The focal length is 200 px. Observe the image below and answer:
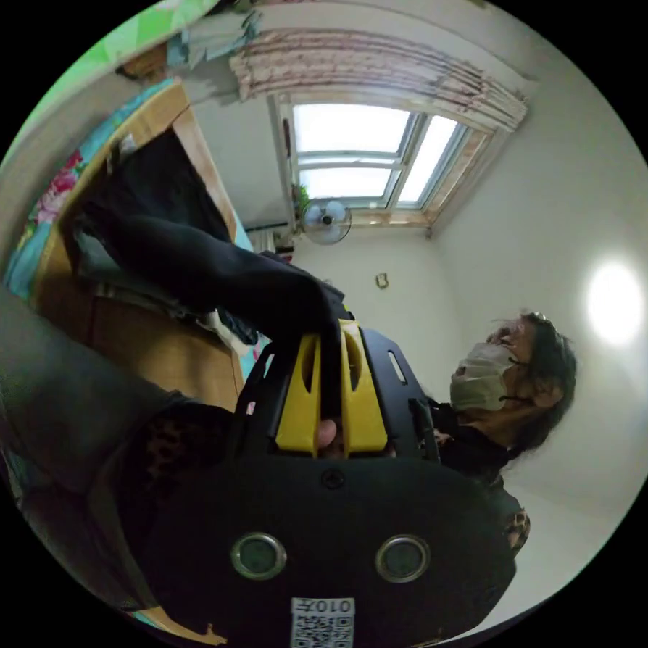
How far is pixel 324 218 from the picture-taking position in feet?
6.02

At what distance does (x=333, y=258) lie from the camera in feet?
8.65

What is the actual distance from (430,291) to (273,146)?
2.54m

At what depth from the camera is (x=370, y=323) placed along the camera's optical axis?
7.976 ft

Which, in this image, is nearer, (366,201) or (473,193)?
(473,193)

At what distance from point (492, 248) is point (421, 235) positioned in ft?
4.10

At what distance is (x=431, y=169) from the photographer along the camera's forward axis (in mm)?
2012

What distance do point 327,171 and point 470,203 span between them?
1820mm

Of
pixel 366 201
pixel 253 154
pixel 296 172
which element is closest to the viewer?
pixel 253 154

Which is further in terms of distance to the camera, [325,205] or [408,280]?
[408,280]

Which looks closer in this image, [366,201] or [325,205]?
[325,205]

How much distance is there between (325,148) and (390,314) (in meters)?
2.11

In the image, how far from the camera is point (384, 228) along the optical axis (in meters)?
2.78

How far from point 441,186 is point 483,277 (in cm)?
132.6

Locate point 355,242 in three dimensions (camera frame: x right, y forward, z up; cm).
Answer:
(44.4, 272.0, 114.4)

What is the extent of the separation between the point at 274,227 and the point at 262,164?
871 millimetres

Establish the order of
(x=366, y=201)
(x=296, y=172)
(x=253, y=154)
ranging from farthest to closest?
(x=366, y=201), (x=296, y=172), (x=253, y=154)

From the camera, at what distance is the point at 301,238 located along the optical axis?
2571 mm

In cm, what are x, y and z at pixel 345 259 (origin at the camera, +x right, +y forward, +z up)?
(28.7, 264.7, 86.7)

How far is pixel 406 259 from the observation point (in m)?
2.71

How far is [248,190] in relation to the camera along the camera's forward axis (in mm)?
1724

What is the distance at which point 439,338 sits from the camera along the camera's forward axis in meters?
2.44

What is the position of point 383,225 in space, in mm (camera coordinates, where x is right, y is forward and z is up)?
(855, 2649, 1410)
